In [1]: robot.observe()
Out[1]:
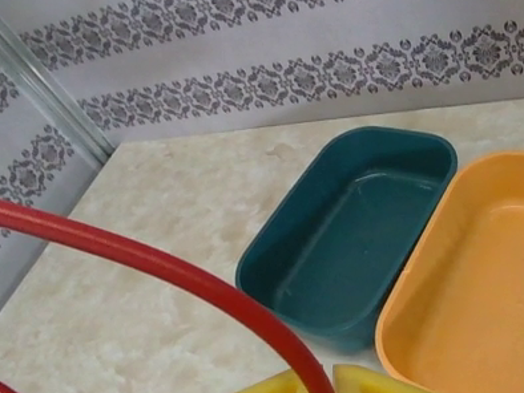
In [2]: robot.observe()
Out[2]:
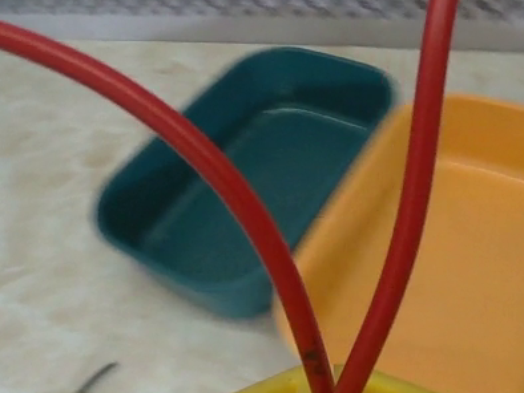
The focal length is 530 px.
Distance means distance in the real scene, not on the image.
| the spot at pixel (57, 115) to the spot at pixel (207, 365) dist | 368 millimetres. |
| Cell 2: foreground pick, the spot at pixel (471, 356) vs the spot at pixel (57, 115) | The spot at pixel (471, 356). |
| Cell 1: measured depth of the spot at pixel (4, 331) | 754 millimetres. |
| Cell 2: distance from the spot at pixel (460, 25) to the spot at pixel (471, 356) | 346 millimetres. |
